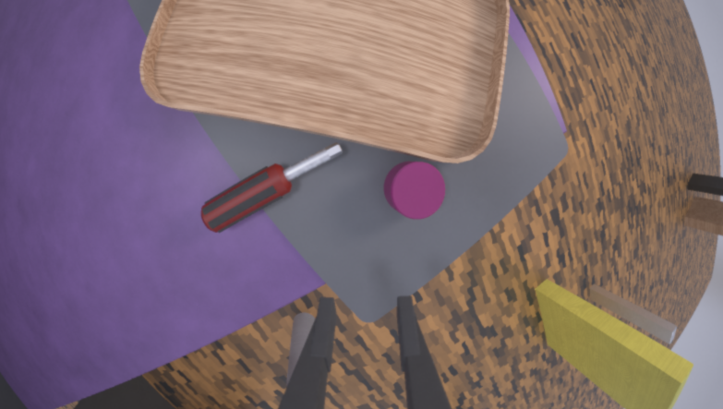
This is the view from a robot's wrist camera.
- Guess how far the screwdriver at (259, 190) is from the lens.
- 196 mm.
- If I'm looking through this camera, how far away is the cylinder at (415, 189)?
- 211 mm.
- camera to the spot at pixel (552, 32) distance pls
- 990 mm.
- how far away is the tray at (338, 58) from the camera in this shot
- 209 mm.
- Camera-wise, the spot at pixel (649, 117) or the spot at pixel (415, 10), which is closer?
- The spot at pixel (415, 10).
- Is the spot at pixel (603, 389) in excess of 2000 mm from the lens? (Y/N)
- N.
- How far does the camera sit from the spot at pixel (54, 198)?
- 186 mm.
